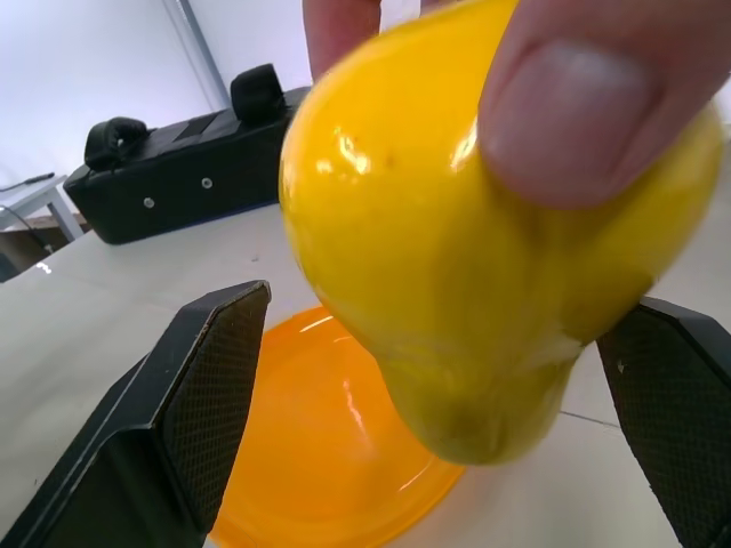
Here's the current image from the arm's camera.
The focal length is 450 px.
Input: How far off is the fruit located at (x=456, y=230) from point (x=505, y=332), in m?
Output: About 0.018 metres.
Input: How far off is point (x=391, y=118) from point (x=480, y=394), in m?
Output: About 0.050 metres.
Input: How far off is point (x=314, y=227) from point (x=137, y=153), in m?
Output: About 0.639 metres.
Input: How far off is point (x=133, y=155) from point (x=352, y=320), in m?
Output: About 0.635 metres.
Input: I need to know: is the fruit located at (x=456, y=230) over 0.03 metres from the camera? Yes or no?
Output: Yes
